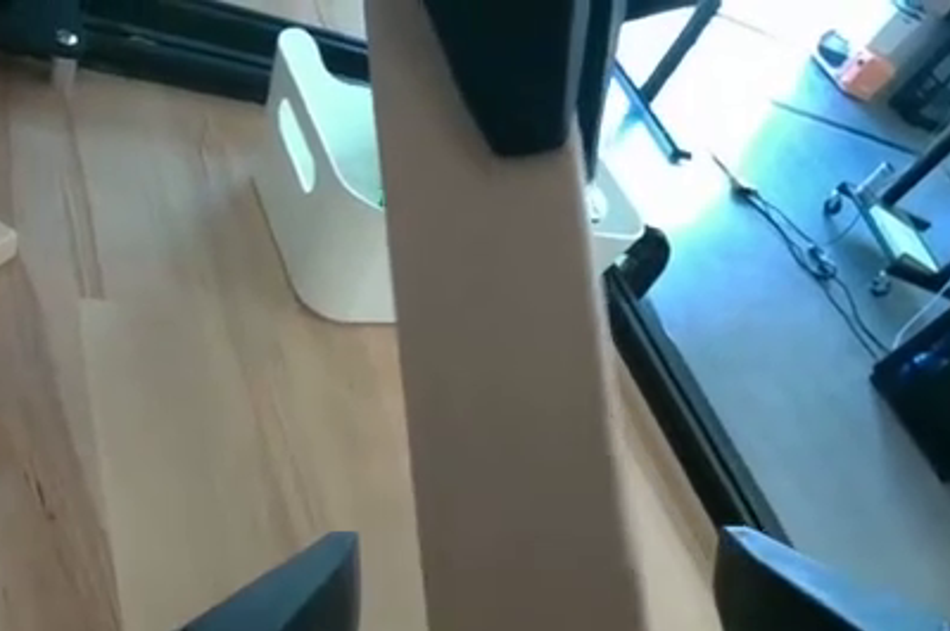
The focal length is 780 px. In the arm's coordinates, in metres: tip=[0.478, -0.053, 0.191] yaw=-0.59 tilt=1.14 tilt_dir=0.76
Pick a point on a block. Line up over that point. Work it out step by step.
Block: pixel (507, 406)
Where the gripper would land: (550, 559)
Error right in the picture ≈ -0.012 m
Error up in the picture ≈ 0.015 m
Picture right, in the arm's axes = (cos(yaw), sin(yaw)) = (cos(-0.59), sin(-0.59)) = (0.831, -0.556)
Picture up, in the arm's axes = (-sin(yaw), cos(yaw)) = (0.556, 0.831)
Move = error right × picture right + error up × picture up = -0.012 × (0.831, -0.556) + 0.015 × (0.556, 0.831) = (-0.002, 0.019) m
Goal = tip + move = (0.478, -0.053) + (-0.002, 0.019) = (0.476, -0.034) m
Length of the move = √((-0.002)² + 0.019²) = 0.019 m
Already lined up (within 0.02 m)? 0.019 < 0.02, so yes
